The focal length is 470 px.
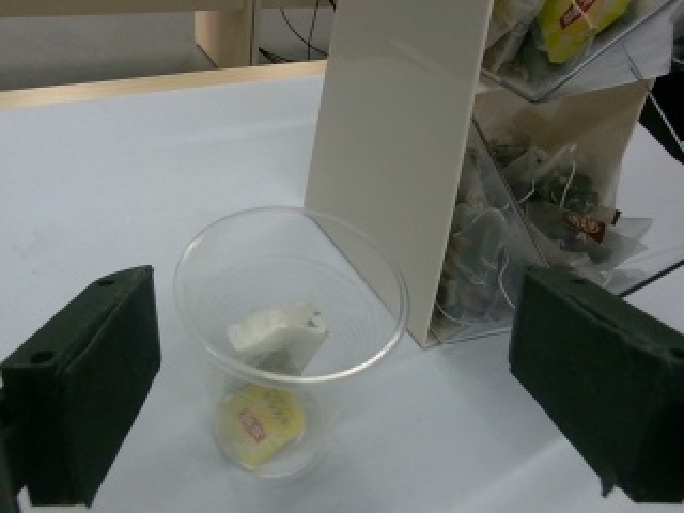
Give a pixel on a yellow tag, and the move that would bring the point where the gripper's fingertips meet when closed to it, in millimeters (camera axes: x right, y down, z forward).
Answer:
(261, 424), offset (-32, 61, 72)

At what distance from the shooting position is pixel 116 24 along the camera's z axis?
6.930 ft

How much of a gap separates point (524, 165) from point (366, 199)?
3.58 inches

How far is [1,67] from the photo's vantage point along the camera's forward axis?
1.663m

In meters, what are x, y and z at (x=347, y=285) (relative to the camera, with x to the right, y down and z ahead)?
(0.001, 0.011, 0.171)

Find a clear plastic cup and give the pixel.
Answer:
(289, 330)

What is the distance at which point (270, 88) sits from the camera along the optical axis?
0.434m

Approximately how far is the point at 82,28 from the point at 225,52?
773mm

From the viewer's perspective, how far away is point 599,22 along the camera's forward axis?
5.80 inches

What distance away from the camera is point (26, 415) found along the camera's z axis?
0.059m

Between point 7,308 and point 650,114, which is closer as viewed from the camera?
point 7,308

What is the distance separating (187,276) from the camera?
13.6cm

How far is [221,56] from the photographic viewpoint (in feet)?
6.246

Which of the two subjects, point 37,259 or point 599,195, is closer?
point 37,259

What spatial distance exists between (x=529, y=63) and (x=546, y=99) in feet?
0.048

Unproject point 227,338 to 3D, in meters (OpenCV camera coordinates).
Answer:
(-0.042, 0.030, 0.165)

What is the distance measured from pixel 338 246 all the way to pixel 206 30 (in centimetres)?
211.6

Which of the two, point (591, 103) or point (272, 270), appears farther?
point (591, 103)

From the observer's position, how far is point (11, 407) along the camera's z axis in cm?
5.9
